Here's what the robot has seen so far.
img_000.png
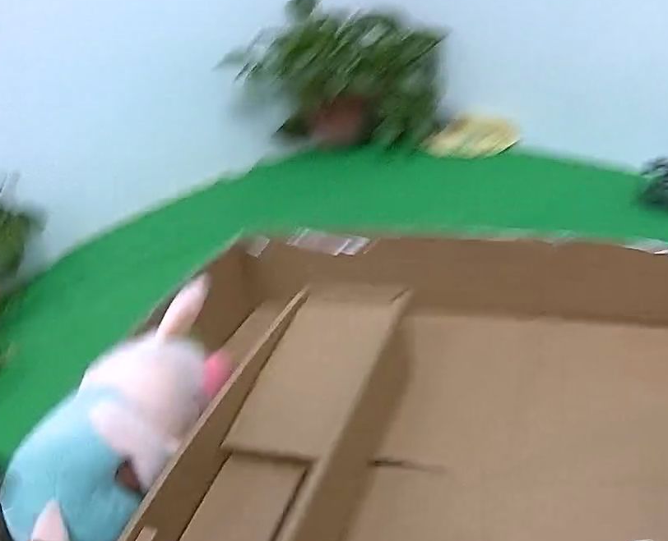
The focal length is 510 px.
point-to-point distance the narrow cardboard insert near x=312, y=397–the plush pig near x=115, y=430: 0.120 m
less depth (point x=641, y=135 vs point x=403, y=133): Point x=641, y=135
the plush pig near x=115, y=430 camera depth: 0.258 m
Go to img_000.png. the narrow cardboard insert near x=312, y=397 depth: 0.300 m
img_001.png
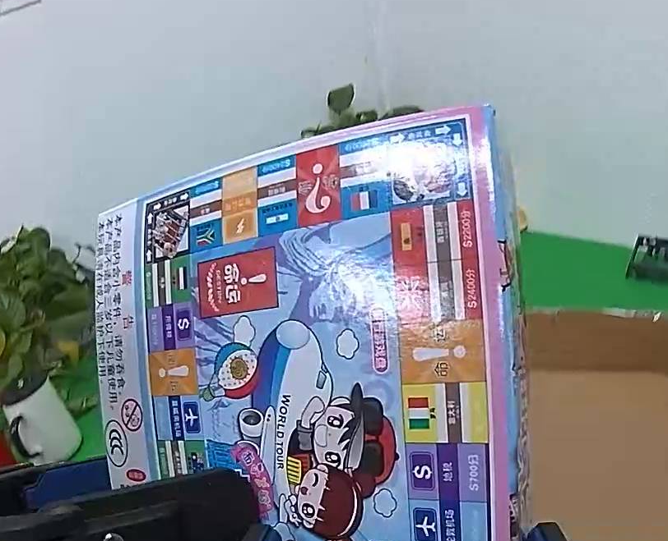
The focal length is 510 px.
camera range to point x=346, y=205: 0.124 m
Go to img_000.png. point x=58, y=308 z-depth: 0.736 m
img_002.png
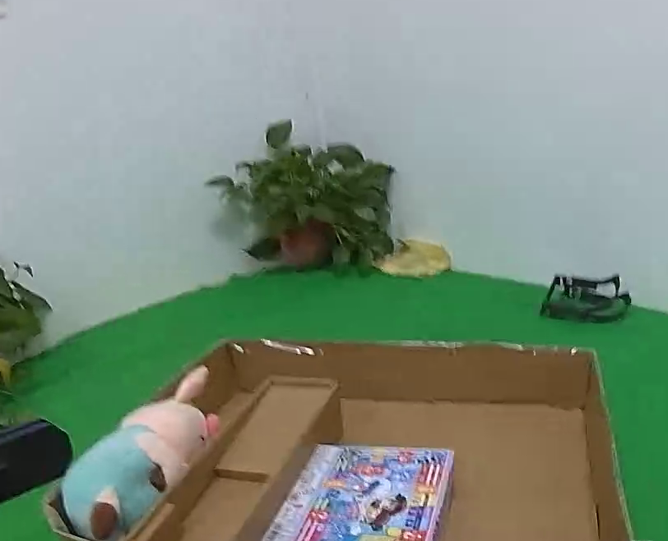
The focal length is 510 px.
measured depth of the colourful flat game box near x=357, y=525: 0.363 m
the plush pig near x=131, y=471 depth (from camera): 0.430 m
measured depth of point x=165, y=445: 0.470 m
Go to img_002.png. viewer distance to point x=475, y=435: 0.504 m
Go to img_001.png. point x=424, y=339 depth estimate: 0.109 m
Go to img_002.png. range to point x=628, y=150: 0.824 m
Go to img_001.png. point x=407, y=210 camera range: 0.115 m
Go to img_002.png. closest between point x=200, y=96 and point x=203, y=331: Point x=203, y=331
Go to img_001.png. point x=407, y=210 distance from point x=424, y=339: 0.030 m
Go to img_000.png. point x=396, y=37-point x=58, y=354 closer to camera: Point x=58, y=354
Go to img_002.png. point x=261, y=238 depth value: 1.413 m
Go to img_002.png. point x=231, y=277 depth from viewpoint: 1.398 m
